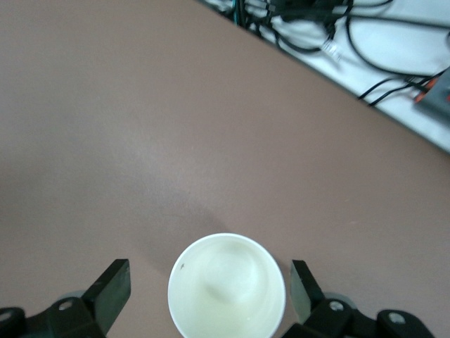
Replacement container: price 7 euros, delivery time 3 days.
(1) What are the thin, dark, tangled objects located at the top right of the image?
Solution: Black cables
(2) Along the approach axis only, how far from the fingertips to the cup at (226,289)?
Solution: Around 8.8 cm
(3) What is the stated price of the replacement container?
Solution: The stated price of the replacement container is 7 euros.
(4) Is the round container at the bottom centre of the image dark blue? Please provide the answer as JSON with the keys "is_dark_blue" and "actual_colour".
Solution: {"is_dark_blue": false, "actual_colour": "white"}
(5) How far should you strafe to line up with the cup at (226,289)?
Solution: 1.0 cm right
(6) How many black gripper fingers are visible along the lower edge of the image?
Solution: Two black gripper fingers are visible.
